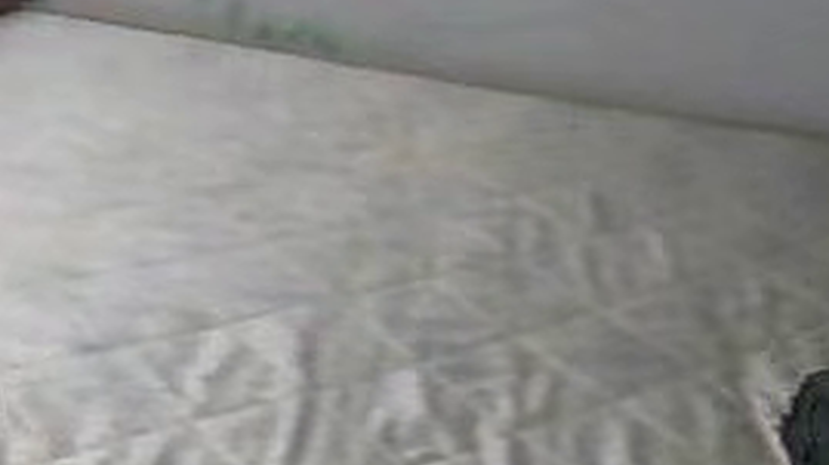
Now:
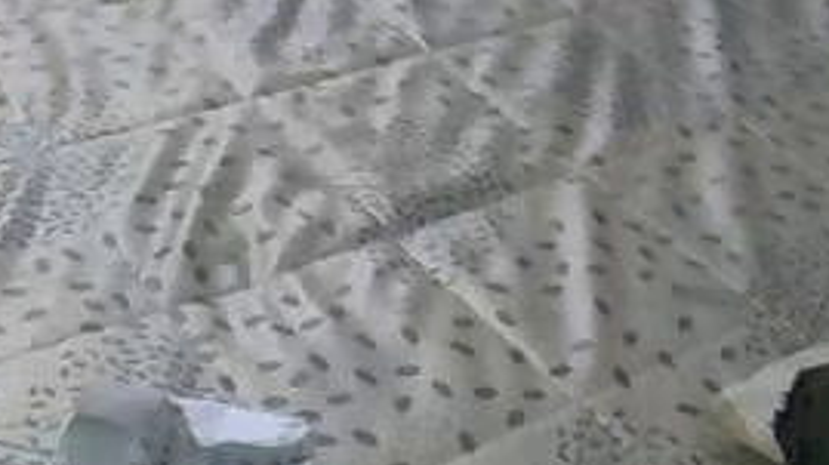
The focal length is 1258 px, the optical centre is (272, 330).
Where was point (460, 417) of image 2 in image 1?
out of view
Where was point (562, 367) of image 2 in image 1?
out of view
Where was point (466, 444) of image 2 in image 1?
out of view
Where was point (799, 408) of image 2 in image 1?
on the gripper
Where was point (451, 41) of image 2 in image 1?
out of view
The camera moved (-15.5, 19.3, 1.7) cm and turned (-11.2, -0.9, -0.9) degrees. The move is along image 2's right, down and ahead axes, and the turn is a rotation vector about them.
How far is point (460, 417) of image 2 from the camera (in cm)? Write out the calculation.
Match in image 1: out of view, so can't triangulate
Estimated depth ~ 39.5 cm
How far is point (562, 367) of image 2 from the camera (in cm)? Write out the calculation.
Match in image 1: out of view, so can't triangulate
Estimated depth ~ 41.7 cm
